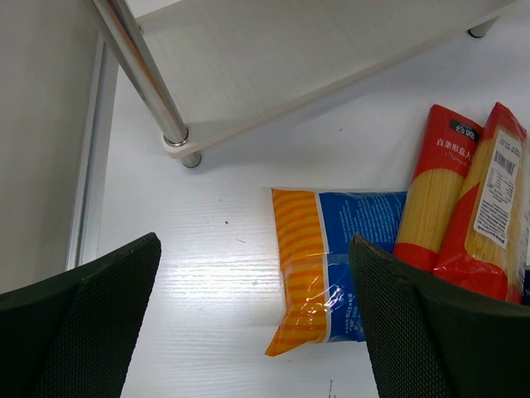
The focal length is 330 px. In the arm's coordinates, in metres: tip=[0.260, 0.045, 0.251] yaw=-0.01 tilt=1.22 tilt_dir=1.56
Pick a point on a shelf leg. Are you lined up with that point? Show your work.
Shelf leg: at (114, 21)
Going straight down, the gripper lands at: (262, 284)
Gap right in the image ≈ -0.088 m
Gap up in the image ≈ 0.140 m
Image right, in the arm's axes = (cos(yaw), sin(yaw)) = (cos(-0.01), sin(-0.01)) = (1.000, -0.010)
Image up, in the arm's axes = (-sin(yaw), cos(yaw)) = (0.010, 1.000)
Move = gap right × image right + gap up × image up = -0.088 × (1.000, -0.010) + 0.140 × (0.010, 1.000) = (-0.087, 0.141) m
Target = tip + move = (0.260, 0.045) + (-0.087, 0.141) = (0.173, 0.186) m
Length of the move = √((-0.087)² + 0.141²) = 0.166 m
Lined up (within 0.02 m)? 0.166 ≥ 0.02, so no
